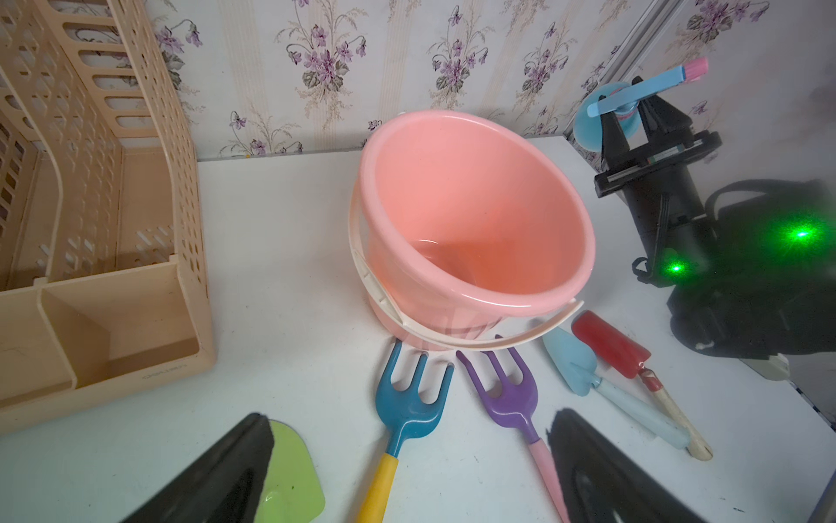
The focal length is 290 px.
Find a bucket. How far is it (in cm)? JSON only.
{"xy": [480, 244], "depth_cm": 39.6}
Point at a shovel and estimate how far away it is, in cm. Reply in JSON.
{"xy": [573, 356], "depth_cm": 39.8}
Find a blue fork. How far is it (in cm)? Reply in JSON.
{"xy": [410, 418], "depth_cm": 29.3}
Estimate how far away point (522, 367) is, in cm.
35.6
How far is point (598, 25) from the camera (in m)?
0.587
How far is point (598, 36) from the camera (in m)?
0.607
